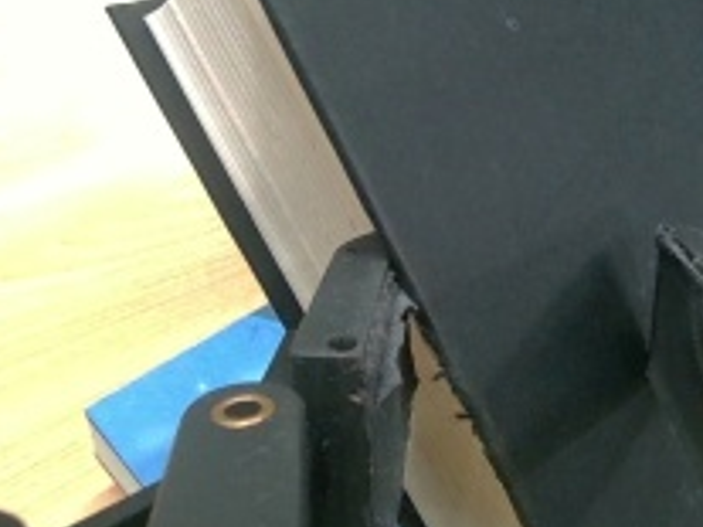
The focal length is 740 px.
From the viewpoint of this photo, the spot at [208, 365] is 20.9 cm away.
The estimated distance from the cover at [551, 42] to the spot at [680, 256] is 5.3 cm.
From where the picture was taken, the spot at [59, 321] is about 25.7 cm away.
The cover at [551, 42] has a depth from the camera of 12.1 cm.
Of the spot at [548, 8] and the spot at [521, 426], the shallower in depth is the spot at [521, 426].
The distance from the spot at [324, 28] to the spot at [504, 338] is 4.7 cm.
